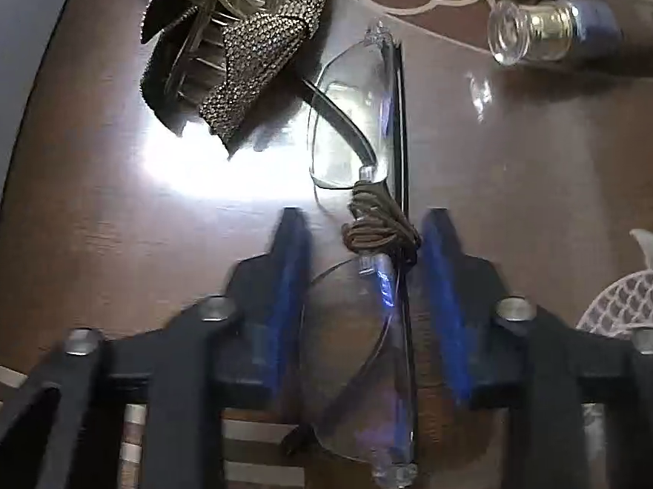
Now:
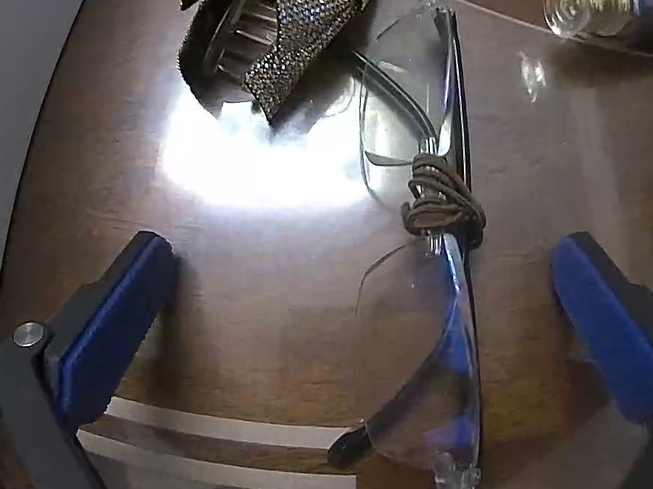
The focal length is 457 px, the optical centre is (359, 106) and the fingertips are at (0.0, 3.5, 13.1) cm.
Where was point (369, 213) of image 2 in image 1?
[316, 229]
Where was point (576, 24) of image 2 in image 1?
[517, 52]
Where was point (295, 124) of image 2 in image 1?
[249, 146]
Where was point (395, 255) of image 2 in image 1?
[339, 269]
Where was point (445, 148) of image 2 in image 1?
[383, 174]
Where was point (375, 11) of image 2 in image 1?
[326, 38]
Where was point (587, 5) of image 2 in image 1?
[528, 33]
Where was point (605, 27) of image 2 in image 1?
[549, 52]
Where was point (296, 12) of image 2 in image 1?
[244, 48]
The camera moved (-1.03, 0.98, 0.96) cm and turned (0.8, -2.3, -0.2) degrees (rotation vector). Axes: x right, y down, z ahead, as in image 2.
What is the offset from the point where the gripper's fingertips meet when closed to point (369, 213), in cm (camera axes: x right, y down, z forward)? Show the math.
In image 1: (316, 229)
Lens distortion: small
Corrected for the turn = (316, 229) rotated by (-0.8, 2.3, 0.2) degrees = (334, 235)
Parallax in x = 334 − 369 = -35 px
Pixels from centre = 334 − 359 = -25 px
Depth = (focal length × move right − pixels from centre × move ahead) ÷ parallax = (457 × (-1.03) − (-25) × 0.96) ÷ (-35) = (-470.71 − (-24)) ÷ (-35) = -446.71 ÷ (-35) = 12.8 cm
Right of the camera = (x − centre x) × depth ÷ focal length = (369 − 359) × 12.8 ÷ 457 = 0.3 cm
Down from the camera = (y − centre y) × depth ÷ focal length = (213 − 106) × 12.8 ÷ 457 = 3.0 cm
From the fingertips = (right, down, depth) − fingertips = (0.3, 3.0, 12.8) − (0.0, 3.5, 13.1) = (0.3, -0.5, -0.3) cm
Between the fingers? yes
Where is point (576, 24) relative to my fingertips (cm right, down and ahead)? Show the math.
In image 1: (517, 52)
Lens distortion: too large to triangulate
Depth by eye ≈ 12.9 cm
Right of the camera ≈ 6.7 cm
Down from the camera ≈ -2.6 cm
From the fingertips = (right, down, depth) − fingertips = (6.7, -2.6, 12.9) − (0.0, 3.5, 13.1) = (6.7, -6.1, -0.2) cm
Between the fingers? no
